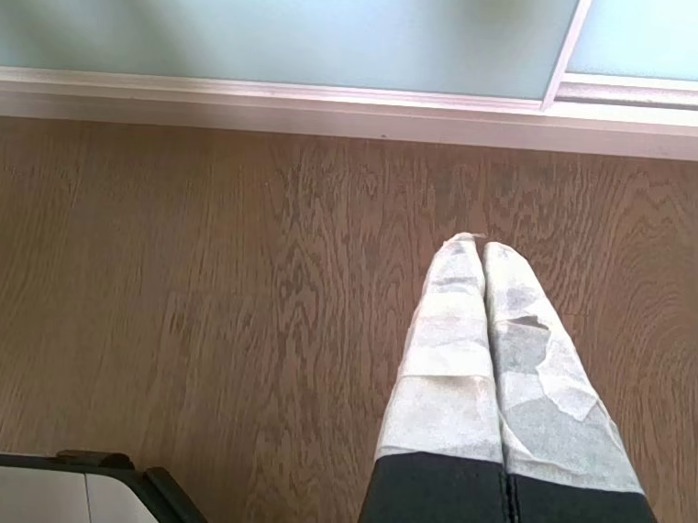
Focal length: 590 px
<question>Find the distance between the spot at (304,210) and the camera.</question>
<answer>Maybe 77 centimeters.</answer>
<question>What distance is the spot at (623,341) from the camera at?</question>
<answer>Estimated at 68 centimeters.</answer>
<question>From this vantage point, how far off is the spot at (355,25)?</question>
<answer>61 centimeters from the camera.</answer>
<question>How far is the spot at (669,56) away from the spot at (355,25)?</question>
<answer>Close to 33 centimeters.</answer>
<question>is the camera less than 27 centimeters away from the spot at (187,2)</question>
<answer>nope</answer>
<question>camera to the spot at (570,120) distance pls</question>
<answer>That's 70 centimeters.</answer>
